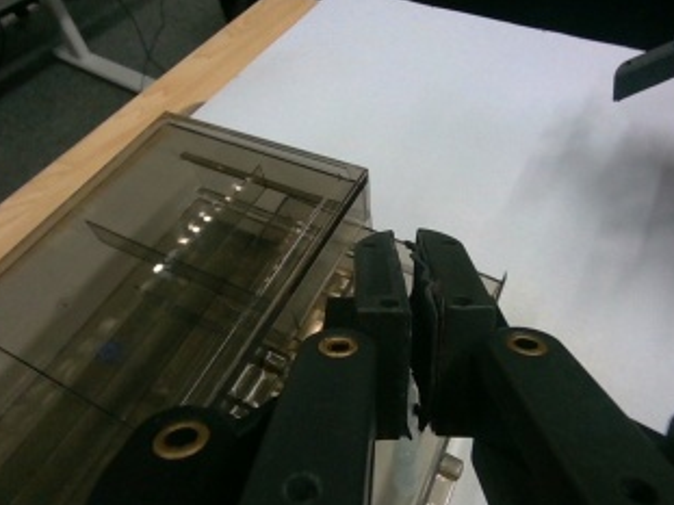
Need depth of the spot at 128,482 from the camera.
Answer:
In camera coordinates, the spot at 128,482 has a depth of 53 millimetres.
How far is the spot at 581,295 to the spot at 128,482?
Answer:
From the spot at 581,295 to the spot at 128,482 it is 306 millimetres.
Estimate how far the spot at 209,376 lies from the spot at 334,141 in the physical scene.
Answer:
As the crow flies, the spot at 334,141 to the spot at 209,376 is 269 millimetres.
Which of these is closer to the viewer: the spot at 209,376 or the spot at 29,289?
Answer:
Comparing how far the spot at 209,376 and the spot at 29,289 are from the camera, the nearer is the spot at 209,376.
